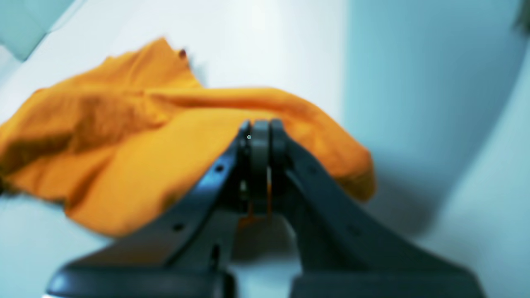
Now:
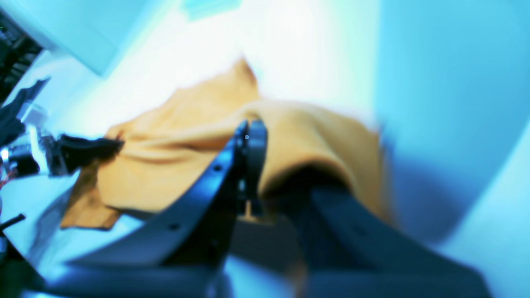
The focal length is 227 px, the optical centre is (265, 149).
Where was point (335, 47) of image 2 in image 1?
[303, 16]
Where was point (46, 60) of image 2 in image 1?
out of view
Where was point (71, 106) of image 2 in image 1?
out of view
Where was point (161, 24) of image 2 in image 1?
out of view
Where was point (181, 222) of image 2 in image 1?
on the gripper
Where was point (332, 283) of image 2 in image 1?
on the gripper
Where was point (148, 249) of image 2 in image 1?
on the gripper
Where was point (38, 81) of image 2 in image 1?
out of view
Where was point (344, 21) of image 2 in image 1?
out of view
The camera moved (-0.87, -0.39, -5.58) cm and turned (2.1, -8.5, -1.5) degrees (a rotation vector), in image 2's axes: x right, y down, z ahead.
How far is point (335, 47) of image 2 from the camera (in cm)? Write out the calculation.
Match in image 1: (303, 16)
Lens distortion: small
Corrected for the turn = (303, 16) rotated by (-2.1, 8.5, 1.5) degrees = (341, 24)
Parallax in y = 24 − 47 = -23 px
Pixels from centre = 24 − 149 = -125 px
Depth = (focal length × move down − pixels from centre × move ahead) / parallax = (227 × (-0.39) − (-125) × (-5.58)) / (-23) = (-88.53 − 697.5) / (-23) = -786.03 / (-23) = 34.2 cm
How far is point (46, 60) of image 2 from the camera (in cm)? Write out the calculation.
Match in image 1: out of view, so can't triangulate
Depth by eye ≈ 90.8 cm
